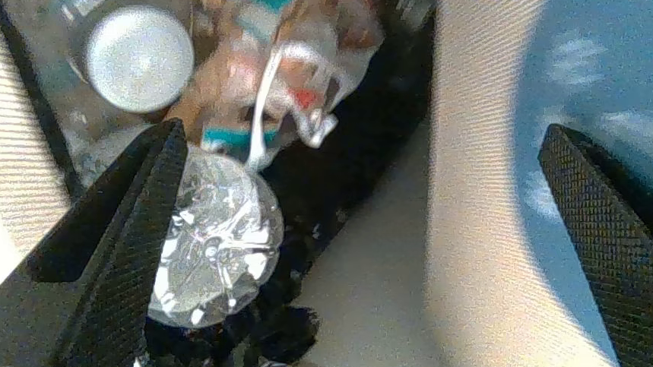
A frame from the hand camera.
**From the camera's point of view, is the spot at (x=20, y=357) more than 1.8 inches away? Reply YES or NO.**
YES

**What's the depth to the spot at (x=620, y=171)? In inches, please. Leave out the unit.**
4

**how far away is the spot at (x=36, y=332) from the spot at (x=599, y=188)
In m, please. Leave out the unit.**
0.10

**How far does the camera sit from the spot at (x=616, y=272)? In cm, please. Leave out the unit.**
9

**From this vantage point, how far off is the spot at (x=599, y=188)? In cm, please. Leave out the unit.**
9

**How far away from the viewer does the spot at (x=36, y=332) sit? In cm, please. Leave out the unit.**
7

